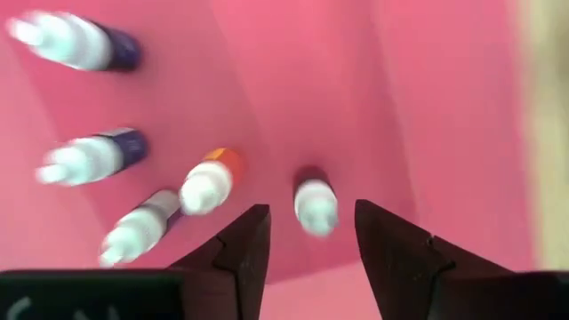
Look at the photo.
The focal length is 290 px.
On which side, left or right, of the fingers is the small white-capped bottle at pixel 93,156?
Options: right | left
left
wrist cam: the small white-capped bottle at pixel 93,156 above or below the jaws' center line, how far
Up: 0.8 inches
How much space is there between your fingertips and the white cap at pixel 315,198?
0.3 inches
how much further does the gripper need to advance to be level with the small white-capped bottle at pixel 93,156
0.2 inches
